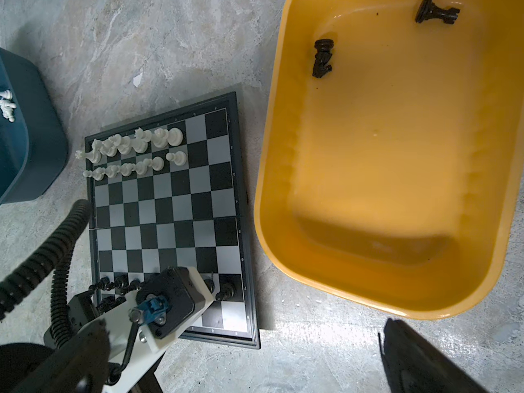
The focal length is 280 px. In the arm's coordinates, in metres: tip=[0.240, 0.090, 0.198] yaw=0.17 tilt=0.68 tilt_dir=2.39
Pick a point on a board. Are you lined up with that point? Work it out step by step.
Board: at (164, 208)
Going straight down, the gripper lands at: (329, 245)
Offset right in the image ≈ -0.189 m
Offset up in the image ≈ 0.029 m
Image right, in the arm's axes = (cos(yaw), sin(yaw)) = (cos(0.17), sin(0.17)) = (0.986, 0.169)
Image up, in the arm's axes = (-sin(yaw), cos(yaw)) = (-0.169, 0.986)
Move = offset right × image right + offset up × image up = -0.189 × (0.986, 0.169) + 0.029 × (-0.169, 0.986) = (-0.191, -0.003) m
New position = tip + move = (0.240, 0.090) + (-0.191, -0.003) = (0.049, 0.087) m
Length of the move = √((-0.191)² + (-0.003)²) = 0.191 m
Lined up (within 0.02 m)? 0.191 ≥ 0.02, so no
